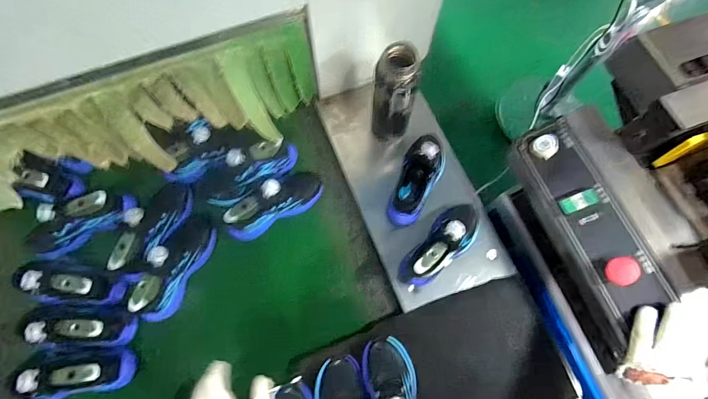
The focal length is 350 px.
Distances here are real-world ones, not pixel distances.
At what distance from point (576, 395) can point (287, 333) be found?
530 millimetres

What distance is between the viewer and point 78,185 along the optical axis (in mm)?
740

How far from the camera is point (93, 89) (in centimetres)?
55.6

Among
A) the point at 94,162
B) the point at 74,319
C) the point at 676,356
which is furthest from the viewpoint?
the point at 94,162

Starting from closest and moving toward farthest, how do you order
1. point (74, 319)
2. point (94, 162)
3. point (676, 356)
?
point (676, 356), point (74, 319), point (94, 162)

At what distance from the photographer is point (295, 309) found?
710 mm

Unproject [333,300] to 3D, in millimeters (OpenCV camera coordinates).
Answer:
(-41, 203, 711)

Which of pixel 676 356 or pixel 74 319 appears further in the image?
pixel 74 319

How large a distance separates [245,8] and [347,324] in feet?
2.332

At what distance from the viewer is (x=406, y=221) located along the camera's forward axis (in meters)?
0.697

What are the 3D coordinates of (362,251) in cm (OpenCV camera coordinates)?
(1.9, 11.0, 73.7)

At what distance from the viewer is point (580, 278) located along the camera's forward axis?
1.946 feet

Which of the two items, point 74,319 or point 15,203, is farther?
point 15,203

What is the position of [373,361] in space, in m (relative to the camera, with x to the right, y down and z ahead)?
(0.034, 0.280, 0.609)

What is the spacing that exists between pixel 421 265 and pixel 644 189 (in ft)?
1.281

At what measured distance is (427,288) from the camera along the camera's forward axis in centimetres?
70.0

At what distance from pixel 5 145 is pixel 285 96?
0.495 m

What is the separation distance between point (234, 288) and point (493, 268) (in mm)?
527

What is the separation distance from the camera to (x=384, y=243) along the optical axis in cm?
73.3

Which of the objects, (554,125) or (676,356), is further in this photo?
(554,125)

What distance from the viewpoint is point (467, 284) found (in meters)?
0.689

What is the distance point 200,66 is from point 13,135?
33.0 cm

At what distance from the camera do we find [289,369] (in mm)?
651
